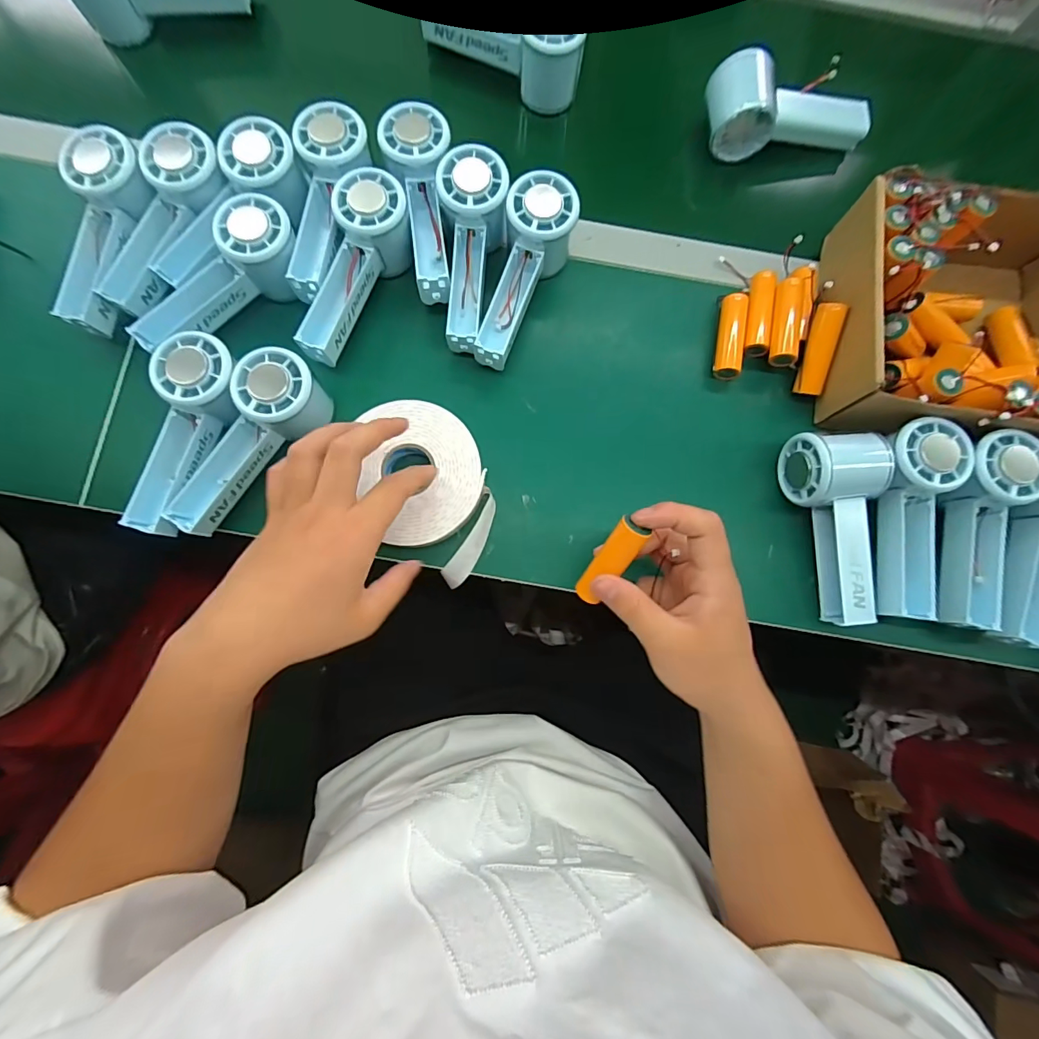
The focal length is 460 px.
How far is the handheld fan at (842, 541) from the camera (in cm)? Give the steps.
Edge pixels: (839, 435), (834, 625)
True size ~ 14.7 cm
Size in pixels = sqrt((839 - 834)**2 + (625 - 435)**2) = 190 px
Depth = focal length * true size / size in pixels = 460 * 14.7 / 190 = 35.6 cm
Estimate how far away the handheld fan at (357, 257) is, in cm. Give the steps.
Edge pixels: (385, 170), (333, 367)
True size ~ 16.9 cm
Size in pixels = sqrt((385 - 333)**2 + (367 - 170)**2) = 204 px
Depth = focal length * true size / size in pixels = 460 * 16.9 / 204 = 38.1 cm
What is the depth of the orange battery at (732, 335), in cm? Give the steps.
Edge pixels: (737, 292), (725, 379)
True size ~ 7.8 cm
Size in pixels = sqrt((737 - 725)**2 + (379 - 292)**2) = 88 px
Depth = focal length * true size / size in pixels = 460 * 7.8 / 88 = 40.8 cm
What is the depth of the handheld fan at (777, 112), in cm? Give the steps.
Edge pixels: (706, 104), (869, 105)
True size ~ 15.1 cm
Size in pixels = sqrt((869 - 706)**2 + (105 - 104)**2) = 163 px
Depth = focal length * true size / size in pixels = 460 * 15.1 / 163 = 42.6 cm
